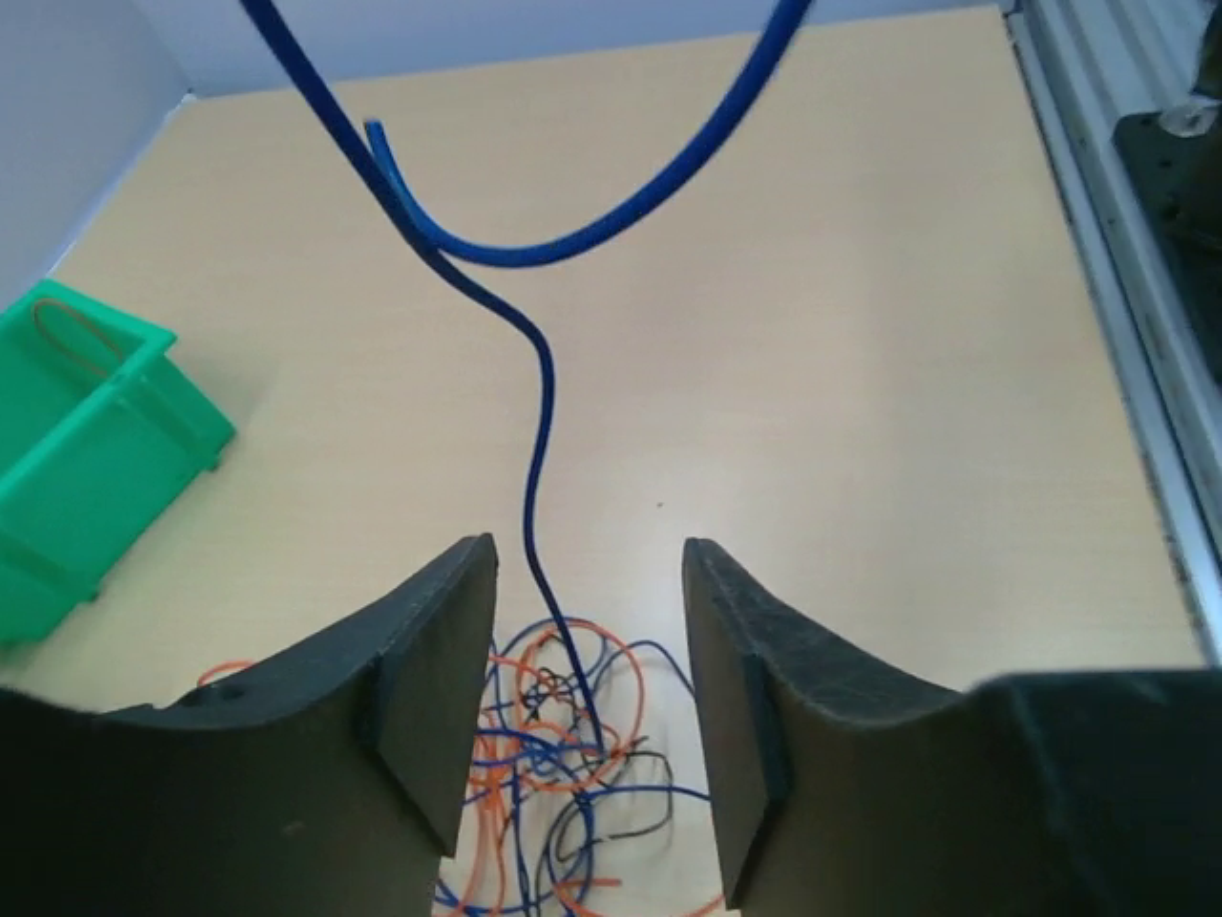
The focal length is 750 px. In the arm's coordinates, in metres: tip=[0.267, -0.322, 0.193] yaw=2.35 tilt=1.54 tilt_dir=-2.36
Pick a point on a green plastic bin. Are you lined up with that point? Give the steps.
Green plastic bin: pixel (107, 430)
Spot straight below the gripper: (698, 781)
Gap right in the picture ≈ -0.268 m
Gap up in the picture ≈ 0.159 m
Picture right, in the arm's axes = (cos(yaw), sin(yaw)) = (cos(2.35), sin(2.35)) = (-0.703, 0.711)
Picture up, in the arm's axes = (-sin(yaw), cos(yaw)) = (-0.711, -0.703)
Move = gap right · picture right + gap up · picture up = -0.268 · (-0.703, 0.711) + 0.159 · (-0.711, -0.703) = (0.075, -0.302) m
Target = tip + move = (0.267, -0.322) + (0.075, -0.302) = (0.342, -0.624) m
Distance to move = √(0.075² + (-0.302)²) = 0.311 m
Lined up (within 0.02 m)? 0.311 ≥ 0.02, so no
